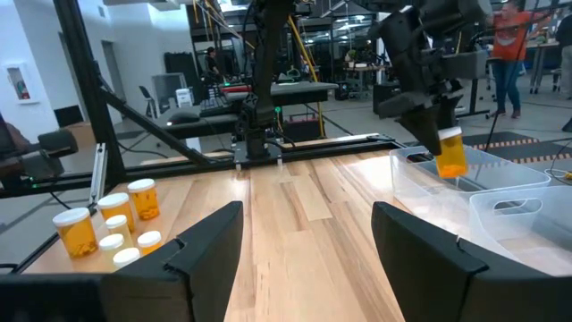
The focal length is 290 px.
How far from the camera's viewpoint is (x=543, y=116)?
3.973m

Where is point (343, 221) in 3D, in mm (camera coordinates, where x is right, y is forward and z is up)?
(96, 471, -97)

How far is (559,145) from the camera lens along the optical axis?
2.936 m

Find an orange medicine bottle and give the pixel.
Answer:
[451, 152]

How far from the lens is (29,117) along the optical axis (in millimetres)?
4007

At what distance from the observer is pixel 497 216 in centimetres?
36.8

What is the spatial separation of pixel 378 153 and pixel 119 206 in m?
0.618

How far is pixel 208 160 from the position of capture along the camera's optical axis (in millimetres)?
758

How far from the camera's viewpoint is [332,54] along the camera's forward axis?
4622mm

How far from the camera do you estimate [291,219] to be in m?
0.491

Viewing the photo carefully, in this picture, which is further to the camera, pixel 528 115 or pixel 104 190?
pixel 528 115

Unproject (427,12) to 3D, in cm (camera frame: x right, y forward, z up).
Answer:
(19.1, 38.3, 20.0)

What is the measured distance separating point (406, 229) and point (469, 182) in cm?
52.6

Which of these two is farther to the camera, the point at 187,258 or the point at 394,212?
the point at 394,212

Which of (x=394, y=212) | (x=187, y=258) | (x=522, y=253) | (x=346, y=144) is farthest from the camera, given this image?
(x=346, y=144)

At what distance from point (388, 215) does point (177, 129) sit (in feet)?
3.520

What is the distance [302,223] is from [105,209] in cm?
31.2

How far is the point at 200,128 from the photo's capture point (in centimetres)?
110.1
